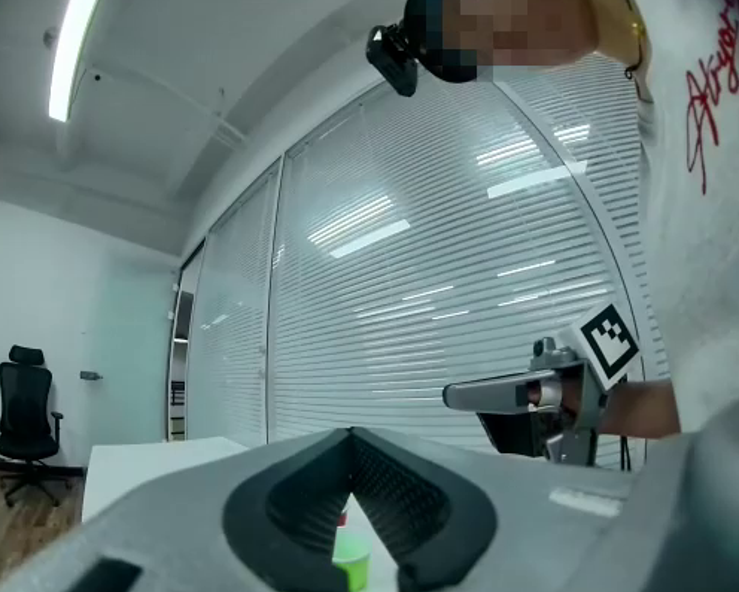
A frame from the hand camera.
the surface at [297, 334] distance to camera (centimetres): 79.0
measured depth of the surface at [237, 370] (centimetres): 92.3
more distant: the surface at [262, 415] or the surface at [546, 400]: surface at [262, 415]
